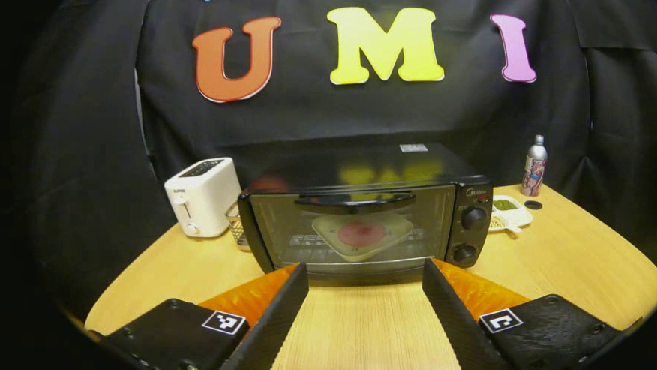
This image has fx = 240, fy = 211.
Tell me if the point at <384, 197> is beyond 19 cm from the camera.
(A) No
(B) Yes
B

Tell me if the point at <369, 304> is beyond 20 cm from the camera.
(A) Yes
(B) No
A

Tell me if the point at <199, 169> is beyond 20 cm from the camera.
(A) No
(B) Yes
B

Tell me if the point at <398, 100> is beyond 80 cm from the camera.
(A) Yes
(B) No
B

